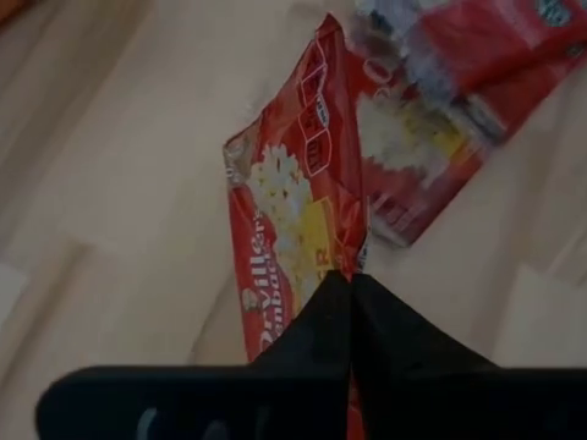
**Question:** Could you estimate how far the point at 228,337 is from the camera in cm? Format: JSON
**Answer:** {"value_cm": 19.4}

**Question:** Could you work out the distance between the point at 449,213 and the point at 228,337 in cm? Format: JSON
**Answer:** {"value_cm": 13.1}

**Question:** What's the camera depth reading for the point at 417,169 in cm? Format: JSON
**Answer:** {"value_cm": 20.1}

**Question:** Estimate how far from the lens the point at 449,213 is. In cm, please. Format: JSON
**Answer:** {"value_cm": 20.7}

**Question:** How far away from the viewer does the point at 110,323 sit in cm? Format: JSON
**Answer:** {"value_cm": 19.7}

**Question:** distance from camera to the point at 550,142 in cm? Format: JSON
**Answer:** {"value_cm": 21.5}

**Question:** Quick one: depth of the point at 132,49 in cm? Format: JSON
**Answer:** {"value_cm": 23.1}

